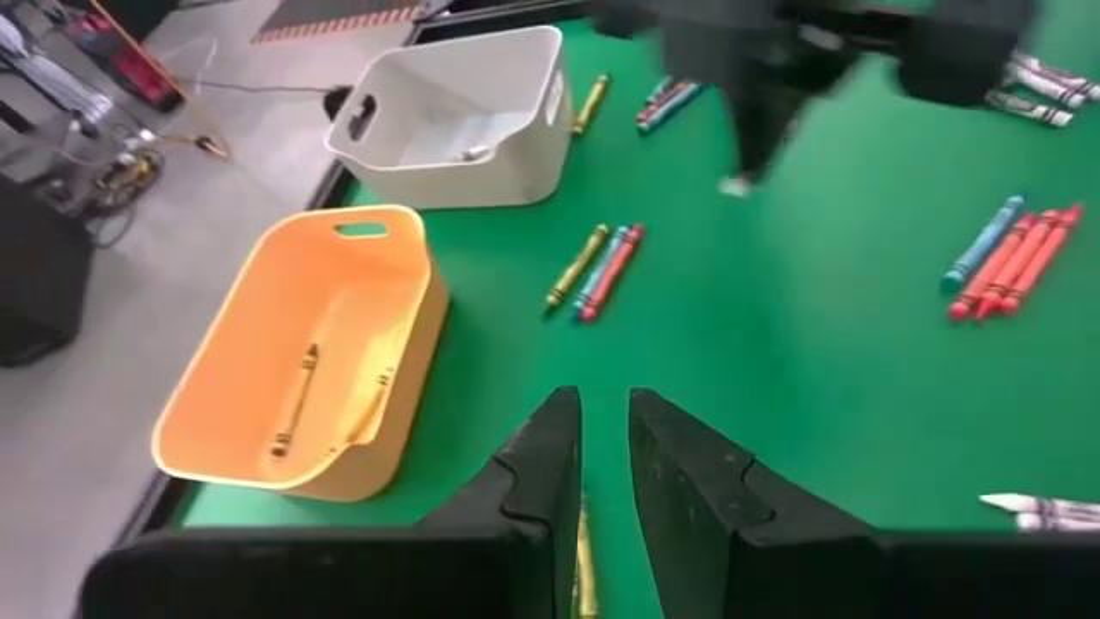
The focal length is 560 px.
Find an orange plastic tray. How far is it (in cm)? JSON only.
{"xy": [337, 293], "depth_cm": 47.3}
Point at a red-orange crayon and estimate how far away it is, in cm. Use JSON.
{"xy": [959, 308], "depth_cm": 32.1}
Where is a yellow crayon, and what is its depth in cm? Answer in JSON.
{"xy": [597, 238], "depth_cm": 42.8}
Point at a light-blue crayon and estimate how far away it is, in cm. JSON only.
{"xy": [971, 258], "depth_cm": 33.5}
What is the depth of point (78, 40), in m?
2.632
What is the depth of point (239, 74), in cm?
283.2
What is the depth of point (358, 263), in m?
0.458
